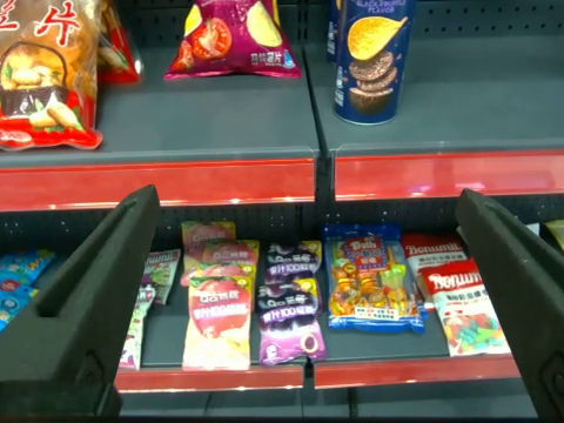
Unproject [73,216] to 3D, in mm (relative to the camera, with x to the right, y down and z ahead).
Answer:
(-452, 11, 837)

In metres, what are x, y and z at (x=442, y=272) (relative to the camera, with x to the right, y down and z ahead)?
(0.295, 0.111, 0.707)

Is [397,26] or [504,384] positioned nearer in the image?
[397,26]

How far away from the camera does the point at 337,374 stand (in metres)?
0.637

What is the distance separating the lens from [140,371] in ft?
2.065

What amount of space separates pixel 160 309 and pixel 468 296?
551mm

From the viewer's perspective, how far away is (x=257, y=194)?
13.89 inches

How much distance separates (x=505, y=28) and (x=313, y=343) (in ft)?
1.857

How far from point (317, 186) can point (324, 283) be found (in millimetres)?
392

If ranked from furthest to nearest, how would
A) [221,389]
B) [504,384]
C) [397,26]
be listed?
[504,384] → [221,389] → [397,26]

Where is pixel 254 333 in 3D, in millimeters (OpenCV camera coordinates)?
(-46, 207, 657)

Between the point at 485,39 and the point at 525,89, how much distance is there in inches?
6.85

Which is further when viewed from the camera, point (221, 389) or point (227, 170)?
point (221, 389)

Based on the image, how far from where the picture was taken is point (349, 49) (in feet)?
1.167

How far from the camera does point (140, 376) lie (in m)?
0.635

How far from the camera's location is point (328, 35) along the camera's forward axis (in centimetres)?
51.4

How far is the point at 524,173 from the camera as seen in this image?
355 mm

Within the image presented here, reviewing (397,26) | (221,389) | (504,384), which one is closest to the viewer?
(397,26)

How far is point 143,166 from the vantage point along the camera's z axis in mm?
350

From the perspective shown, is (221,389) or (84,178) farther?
(221,389)

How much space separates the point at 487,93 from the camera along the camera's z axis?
0.440m

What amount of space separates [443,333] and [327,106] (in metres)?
0.462

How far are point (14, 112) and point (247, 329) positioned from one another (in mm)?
453
